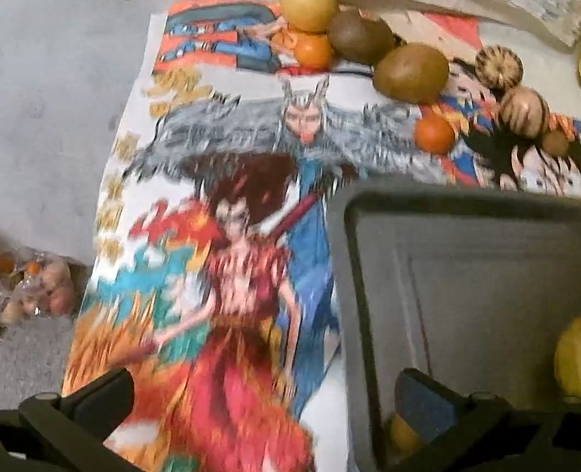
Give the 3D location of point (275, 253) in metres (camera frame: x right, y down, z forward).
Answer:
(-0.009, 0.011, 0.251)

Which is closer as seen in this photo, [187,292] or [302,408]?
[302,408]

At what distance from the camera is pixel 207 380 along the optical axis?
0.677ft

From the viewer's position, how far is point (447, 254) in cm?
26.1

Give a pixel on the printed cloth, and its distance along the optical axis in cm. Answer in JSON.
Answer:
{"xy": [239, 288], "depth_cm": 23.9}

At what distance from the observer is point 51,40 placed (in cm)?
42.6

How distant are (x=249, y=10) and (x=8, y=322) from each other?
2.770 feet

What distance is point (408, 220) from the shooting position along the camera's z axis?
27.3cm

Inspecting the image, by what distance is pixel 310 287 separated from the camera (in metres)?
0.243

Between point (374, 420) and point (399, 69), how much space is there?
0.270m

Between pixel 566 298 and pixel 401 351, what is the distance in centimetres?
14.8

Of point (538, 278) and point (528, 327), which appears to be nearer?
point (528, 327)

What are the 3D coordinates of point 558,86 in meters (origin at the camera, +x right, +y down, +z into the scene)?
(0.346, -0.200, 0.422)

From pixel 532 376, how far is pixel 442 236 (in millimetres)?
113

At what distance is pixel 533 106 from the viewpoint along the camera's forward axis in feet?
1.038

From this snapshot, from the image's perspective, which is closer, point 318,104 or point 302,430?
point 302,430

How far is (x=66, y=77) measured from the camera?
47.9 cm

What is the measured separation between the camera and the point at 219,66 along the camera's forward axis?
34.4cm
